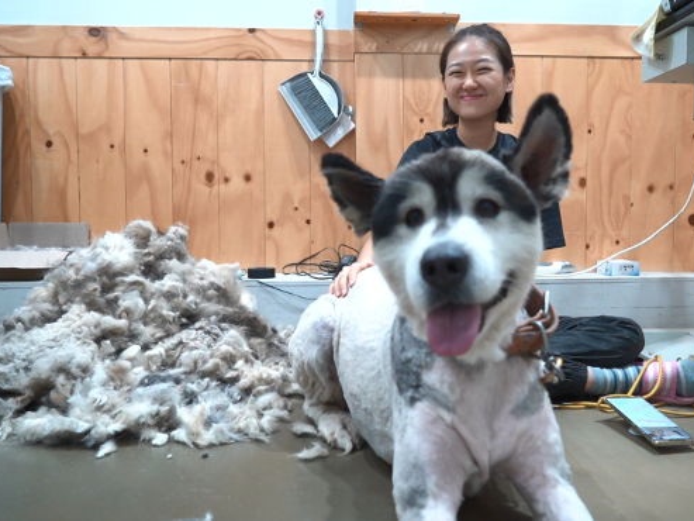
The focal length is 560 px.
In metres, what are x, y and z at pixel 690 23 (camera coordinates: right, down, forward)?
(1.20, -0.83, 1.95)

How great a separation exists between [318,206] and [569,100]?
1395 millimetres

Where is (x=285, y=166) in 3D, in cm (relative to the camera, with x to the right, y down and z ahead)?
(-32, -49, 291)

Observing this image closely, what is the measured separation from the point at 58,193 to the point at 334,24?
1.66 metres

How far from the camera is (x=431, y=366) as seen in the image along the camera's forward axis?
966mm

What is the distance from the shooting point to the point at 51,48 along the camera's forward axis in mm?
2814

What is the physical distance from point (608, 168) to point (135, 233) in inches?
91.4

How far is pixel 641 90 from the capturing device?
9.43 feet

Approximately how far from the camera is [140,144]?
2.88 meters

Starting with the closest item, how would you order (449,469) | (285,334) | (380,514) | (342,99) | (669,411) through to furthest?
(449,469)
(380,514)
(669,411)
(285,334)
(342,99)

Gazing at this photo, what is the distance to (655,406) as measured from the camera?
1763 millimetres

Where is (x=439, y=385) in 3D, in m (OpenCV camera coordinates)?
(0.16, 0.21, 0.95)

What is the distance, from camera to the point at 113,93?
9.36 ft

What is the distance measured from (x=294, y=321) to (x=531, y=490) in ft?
5.81

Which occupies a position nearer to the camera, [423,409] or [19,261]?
[423,409]

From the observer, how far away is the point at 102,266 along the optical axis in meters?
2.02

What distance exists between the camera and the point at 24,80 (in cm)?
283

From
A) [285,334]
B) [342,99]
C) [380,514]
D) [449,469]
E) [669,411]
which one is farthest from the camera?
[342,99]

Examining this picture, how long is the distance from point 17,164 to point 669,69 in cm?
300

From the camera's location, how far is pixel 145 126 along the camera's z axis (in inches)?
113

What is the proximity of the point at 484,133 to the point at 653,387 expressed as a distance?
39.2 inches

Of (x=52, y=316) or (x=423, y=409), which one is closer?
(x=423, y=409)

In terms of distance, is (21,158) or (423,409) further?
(21,158)
